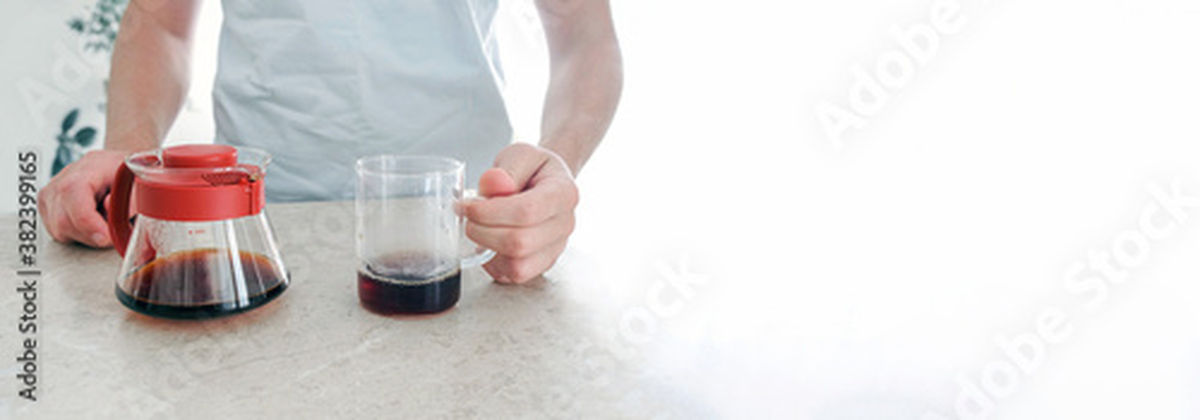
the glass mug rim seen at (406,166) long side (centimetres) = 8
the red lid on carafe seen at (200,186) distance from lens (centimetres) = 76
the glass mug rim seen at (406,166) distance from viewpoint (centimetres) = 88
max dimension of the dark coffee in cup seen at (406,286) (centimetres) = 7
